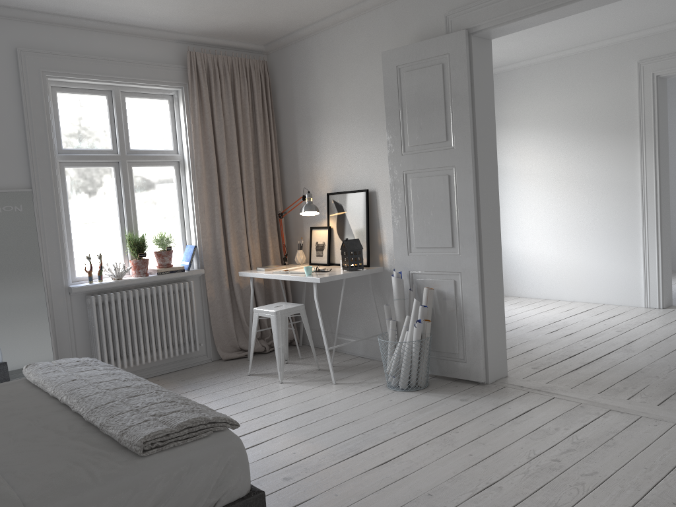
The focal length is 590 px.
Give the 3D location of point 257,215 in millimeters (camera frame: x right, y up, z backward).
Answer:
(-735, 329, -5366)

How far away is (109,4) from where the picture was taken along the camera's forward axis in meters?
4.09

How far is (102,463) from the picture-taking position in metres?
1.82

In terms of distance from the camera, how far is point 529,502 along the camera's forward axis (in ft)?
7.99

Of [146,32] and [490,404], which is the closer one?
[490,404]

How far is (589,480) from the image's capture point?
2.58m

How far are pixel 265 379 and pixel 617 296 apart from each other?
4.03 m

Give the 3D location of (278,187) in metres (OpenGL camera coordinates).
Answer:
(-0.55, 0.59, -5.43)

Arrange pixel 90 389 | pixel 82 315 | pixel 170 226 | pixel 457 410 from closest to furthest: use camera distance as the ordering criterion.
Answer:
pixel 90 389, pixel 457 410, pixel 82 315, pixel 170 226

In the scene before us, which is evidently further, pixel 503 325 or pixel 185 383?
pixel 185 383

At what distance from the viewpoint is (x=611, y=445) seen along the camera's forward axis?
2.91 meters

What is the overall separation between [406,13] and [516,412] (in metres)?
2.80

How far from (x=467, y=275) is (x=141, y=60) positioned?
121 inches

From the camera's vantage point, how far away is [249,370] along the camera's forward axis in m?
4.59

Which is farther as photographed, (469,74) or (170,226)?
(170,226)

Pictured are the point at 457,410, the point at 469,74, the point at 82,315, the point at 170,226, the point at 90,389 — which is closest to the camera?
the point at 90,389

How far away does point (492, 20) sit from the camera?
365cm

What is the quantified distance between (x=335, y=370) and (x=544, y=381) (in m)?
1.54

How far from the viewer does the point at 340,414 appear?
142 inches

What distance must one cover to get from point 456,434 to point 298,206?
2788 millimetres

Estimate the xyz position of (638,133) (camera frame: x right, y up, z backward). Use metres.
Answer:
(3.06, 1.20, -5.95)

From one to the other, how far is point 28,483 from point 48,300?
2.81 metres

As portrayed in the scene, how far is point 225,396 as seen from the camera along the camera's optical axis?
412 centimetres
